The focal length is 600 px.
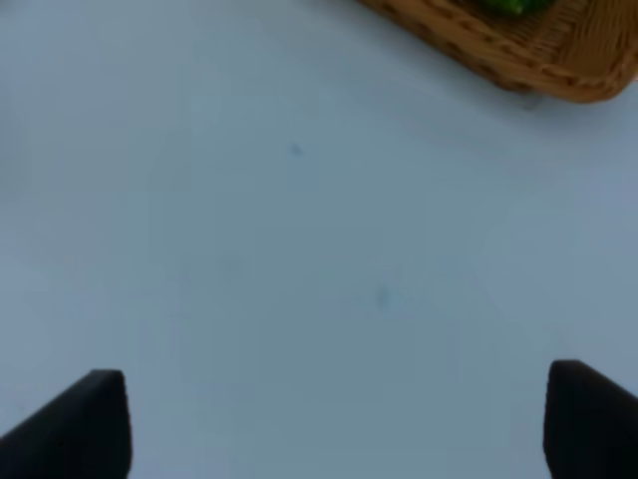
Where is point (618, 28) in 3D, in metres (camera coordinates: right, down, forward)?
(0.176, -0.126, 0.355)

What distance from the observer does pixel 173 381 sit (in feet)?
1.105

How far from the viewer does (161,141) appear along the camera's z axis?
0.368 metres

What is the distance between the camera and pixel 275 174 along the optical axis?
0.372 metres

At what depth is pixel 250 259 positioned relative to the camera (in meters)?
0.358

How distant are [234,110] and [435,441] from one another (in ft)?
0.762

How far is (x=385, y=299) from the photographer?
0.362 meters

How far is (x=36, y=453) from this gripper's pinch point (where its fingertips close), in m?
0.056

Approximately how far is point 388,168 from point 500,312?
113 mm

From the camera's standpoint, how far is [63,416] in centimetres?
9.6

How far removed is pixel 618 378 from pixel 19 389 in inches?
13.57

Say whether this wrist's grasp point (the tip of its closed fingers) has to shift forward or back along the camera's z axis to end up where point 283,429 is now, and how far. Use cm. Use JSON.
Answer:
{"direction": "forward", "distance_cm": 21.8}

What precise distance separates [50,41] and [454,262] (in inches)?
11.20

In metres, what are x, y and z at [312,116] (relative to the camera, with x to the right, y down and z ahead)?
(-0.004, -0.082, 0.384)

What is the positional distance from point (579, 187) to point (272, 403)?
0.784 ft

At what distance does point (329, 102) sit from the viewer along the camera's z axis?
15.24 inches

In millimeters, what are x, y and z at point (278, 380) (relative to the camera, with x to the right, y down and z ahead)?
(-22, 78, 343)

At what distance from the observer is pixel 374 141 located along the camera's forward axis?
385mm

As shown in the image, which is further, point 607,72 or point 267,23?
point 267,23

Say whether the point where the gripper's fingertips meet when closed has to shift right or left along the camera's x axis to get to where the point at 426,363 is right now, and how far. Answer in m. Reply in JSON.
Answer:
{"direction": "right", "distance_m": 0.059}

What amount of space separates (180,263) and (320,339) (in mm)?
93

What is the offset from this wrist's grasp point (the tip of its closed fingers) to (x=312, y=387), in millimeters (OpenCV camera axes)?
(-8, 51, 225)

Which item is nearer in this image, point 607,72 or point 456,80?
point 607,72

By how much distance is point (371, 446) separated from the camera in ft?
1.118
